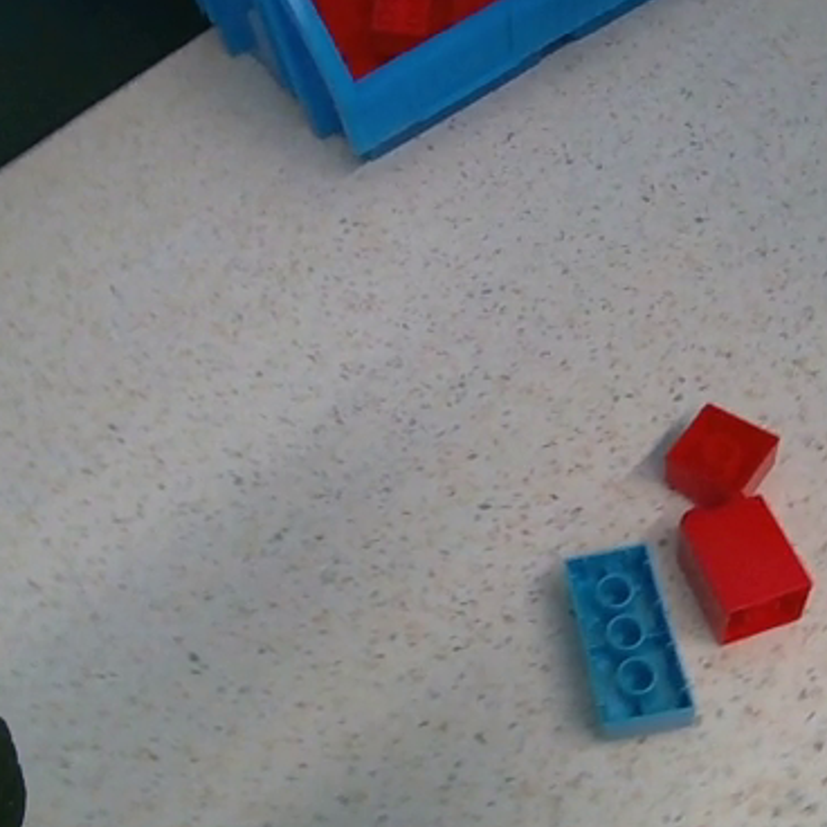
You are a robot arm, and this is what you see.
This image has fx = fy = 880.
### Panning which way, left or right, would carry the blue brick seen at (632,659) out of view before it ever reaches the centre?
left

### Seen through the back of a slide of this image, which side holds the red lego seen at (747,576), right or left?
left

